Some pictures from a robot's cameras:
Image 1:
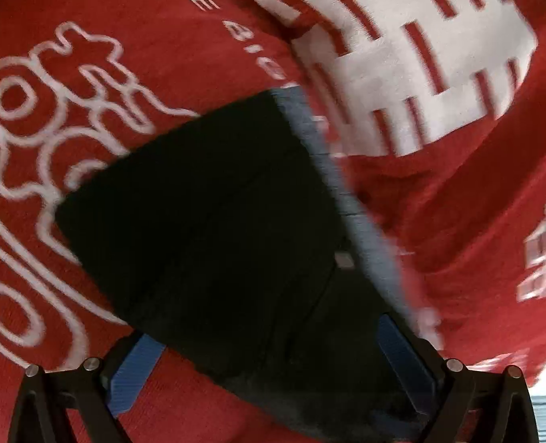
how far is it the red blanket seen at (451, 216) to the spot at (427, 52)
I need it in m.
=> 0.235 m
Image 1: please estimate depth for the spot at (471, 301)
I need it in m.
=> 0.380 m
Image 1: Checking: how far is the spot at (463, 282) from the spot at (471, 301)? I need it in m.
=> 0.067 m
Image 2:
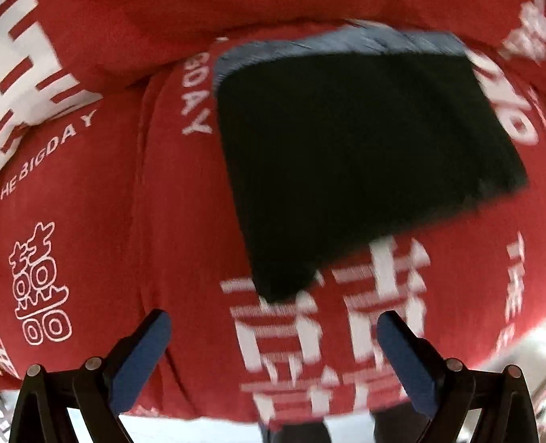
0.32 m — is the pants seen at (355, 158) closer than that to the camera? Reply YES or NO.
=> YES
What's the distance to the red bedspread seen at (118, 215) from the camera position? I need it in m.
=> 0.231 m
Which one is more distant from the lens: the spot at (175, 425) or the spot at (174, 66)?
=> the spot at (175, 425)
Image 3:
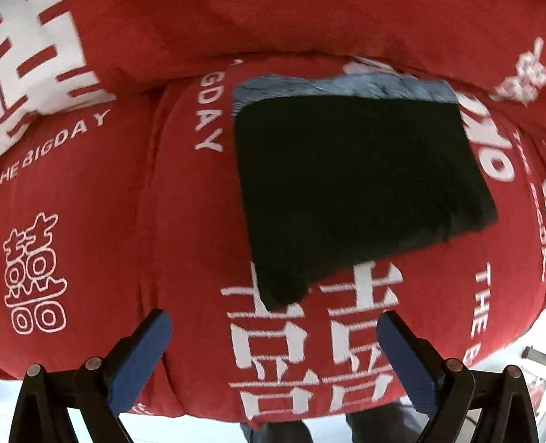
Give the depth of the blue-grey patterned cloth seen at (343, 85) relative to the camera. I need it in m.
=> 0.255 m
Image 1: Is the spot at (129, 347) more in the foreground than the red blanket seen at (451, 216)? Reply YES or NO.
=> YES
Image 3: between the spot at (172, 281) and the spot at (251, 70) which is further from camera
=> the spot at (251, 70)
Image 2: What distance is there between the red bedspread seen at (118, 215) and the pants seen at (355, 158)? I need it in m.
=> 0.241 m
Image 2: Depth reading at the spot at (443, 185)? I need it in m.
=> 0.179 m
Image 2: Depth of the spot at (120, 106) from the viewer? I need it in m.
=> 0.259 m
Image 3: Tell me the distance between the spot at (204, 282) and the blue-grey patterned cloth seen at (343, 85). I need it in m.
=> 0.271 m
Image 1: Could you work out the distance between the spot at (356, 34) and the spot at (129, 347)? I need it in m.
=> 0.312 m
